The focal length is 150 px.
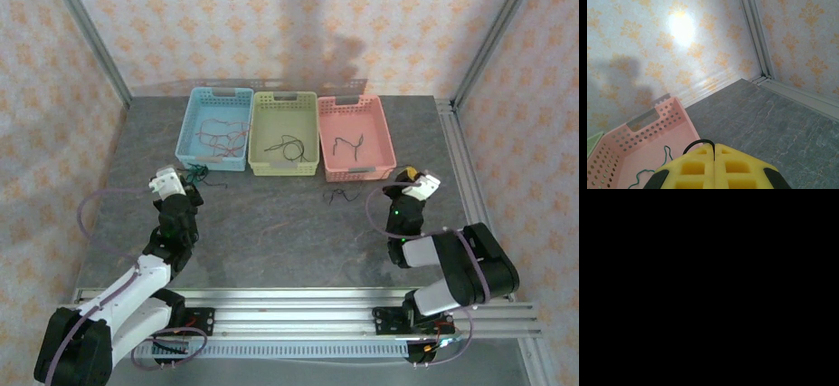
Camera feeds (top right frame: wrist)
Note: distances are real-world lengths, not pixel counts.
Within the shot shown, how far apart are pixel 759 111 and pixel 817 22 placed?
0.226 metres

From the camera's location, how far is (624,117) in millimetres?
481

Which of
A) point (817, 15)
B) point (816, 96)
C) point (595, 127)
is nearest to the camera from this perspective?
point (817, 15)

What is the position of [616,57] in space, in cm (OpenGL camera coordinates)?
(-27.5, 10.1, -42.7)

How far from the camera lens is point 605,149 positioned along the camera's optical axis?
14.05 inches

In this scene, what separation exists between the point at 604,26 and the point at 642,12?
10.3 cm

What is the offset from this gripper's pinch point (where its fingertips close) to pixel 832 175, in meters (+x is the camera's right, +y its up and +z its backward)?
(0.149, -0.069, -0.101)

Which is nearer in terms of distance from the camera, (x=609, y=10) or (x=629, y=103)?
(x=609, y=10)

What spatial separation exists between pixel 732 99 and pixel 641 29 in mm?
324

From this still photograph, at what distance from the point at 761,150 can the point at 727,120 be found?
0.420 ft

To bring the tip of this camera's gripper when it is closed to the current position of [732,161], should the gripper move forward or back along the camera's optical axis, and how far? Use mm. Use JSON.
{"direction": "back", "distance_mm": 22}

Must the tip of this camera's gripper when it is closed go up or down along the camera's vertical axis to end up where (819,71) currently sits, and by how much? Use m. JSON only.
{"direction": "up", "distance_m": 0.089}

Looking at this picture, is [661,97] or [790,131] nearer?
[790,131]

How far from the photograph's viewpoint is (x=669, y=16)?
438 millimetres

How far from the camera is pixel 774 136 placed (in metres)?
0.280

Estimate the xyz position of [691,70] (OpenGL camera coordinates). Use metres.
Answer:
(-0.077, 0.075, -0.503)

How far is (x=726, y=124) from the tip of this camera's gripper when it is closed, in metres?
0.274

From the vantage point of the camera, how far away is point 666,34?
0.449 metres

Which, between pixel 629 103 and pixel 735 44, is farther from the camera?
pixel 735 44

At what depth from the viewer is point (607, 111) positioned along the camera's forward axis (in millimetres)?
460

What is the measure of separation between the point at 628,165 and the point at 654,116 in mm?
131

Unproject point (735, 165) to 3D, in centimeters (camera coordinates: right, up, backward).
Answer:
(1.0, -3.4, -7.2)

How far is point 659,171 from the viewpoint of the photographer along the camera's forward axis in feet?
0.209

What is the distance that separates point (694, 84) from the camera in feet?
1.707

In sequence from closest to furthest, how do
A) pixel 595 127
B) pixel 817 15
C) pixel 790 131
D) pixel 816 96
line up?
pixel 790 131, pixel 817 15, pixel 816 96, pixel 595 127

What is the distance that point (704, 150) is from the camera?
3.24 inches

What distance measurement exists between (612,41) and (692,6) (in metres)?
0.242
